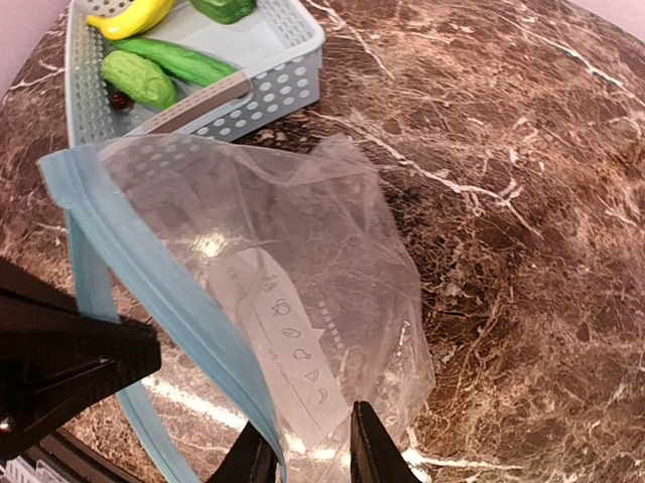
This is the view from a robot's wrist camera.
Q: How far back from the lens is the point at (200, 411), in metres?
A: 0.240
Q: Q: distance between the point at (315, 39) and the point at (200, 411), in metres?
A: 0.290
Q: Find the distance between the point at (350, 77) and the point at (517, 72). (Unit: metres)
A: 0.182
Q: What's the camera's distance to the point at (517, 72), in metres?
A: 0.290
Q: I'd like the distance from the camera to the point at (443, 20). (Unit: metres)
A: 0.313
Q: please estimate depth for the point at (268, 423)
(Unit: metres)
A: 0.079
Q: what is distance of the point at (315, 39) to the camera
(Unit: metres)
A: 0.212
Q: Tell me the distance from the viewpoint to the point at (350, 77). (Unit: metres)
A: 0.300
